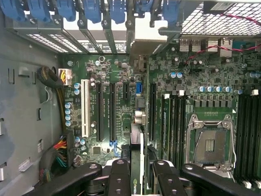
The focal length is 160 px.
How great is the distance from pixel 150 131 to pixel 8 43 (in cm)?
20.4

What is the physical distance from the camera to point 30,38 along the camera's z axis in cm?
15.7

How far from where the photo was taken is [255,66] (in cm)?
25.3

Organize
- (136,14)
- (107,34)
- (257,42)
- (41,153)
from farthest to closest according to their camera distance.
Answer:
1. (257,42)
2. (41,153)
3. (107,34)
4. (136,14)

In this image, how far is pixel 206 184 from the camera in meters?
0.09

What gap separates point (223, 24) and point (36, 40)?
201mm

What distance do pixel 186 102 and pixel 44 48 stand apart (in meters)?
0.21

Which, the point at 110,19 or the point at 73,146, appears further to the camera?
the point at 73,146

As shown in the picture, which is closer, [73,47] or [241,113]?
[73,47]

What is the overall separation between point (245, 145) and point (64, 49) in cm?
31.5

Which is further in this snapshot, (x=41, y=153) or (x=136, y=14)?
(x=41, y=153)

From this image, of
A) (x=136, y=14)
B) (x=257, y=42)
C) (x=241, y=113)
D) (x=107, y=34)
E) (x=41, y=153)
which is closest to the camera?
(x=136, y=14)

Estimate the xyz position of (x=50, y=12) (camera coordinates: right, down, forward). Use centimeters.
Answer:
(-6.5, -7.1, 12.9)

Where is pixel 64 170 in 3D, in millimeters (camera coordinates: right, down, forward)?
(-92, 99, 223)

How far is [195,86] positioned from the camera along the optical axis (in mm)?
251

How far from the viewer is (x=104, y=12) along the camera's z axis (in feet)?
0.43

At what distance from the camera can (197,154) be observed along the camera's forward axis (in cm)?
25.9

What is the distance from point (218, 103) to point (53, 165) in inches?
9.89

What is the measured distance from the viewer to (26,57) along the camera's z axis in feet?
0.54

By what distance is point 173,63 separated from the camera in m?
0.25

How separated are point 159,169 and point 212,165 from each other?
211mm

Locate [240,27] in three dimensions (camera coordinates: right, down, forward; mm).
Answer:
(125, -82, 181)

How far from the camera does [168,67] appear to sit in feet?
0.81
